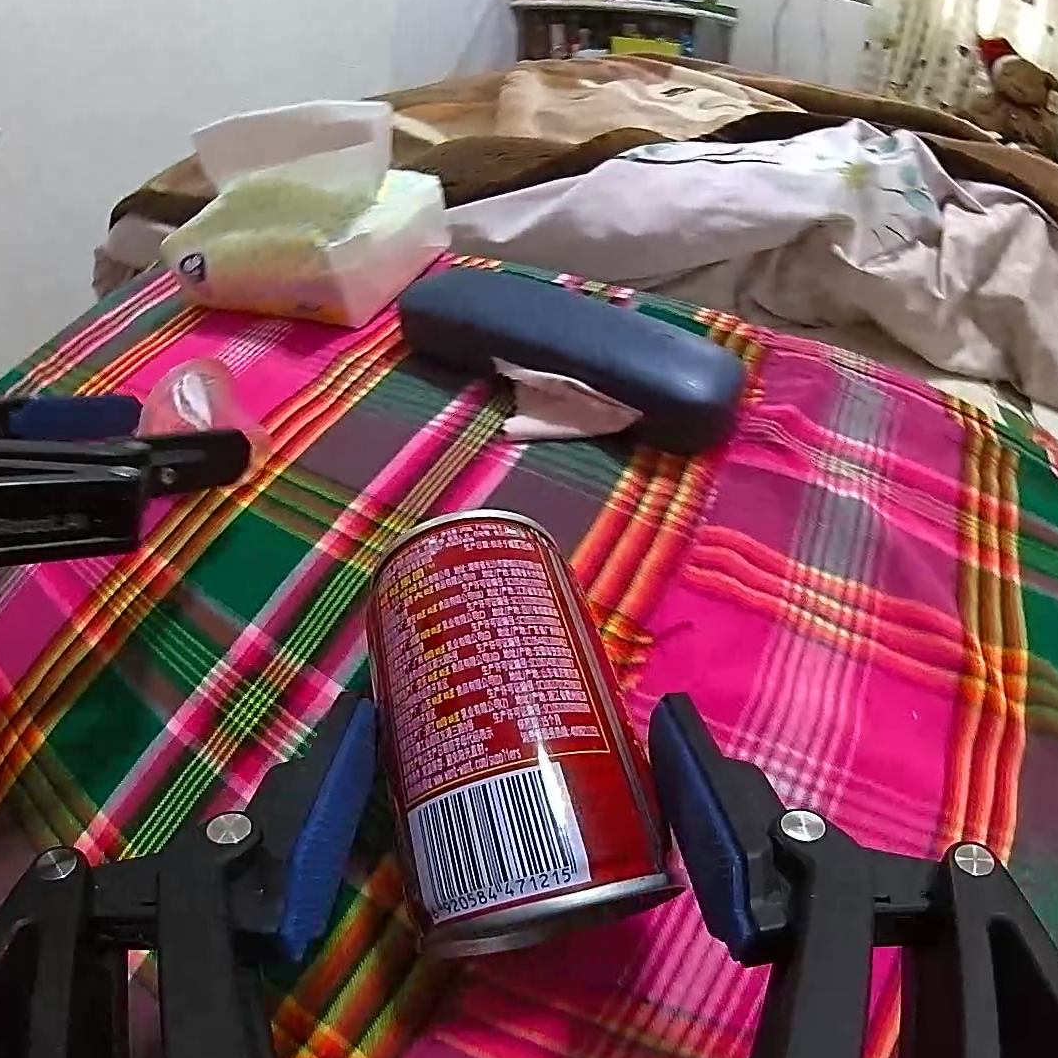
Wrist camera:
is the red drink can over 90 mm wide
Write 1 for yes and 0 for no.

0

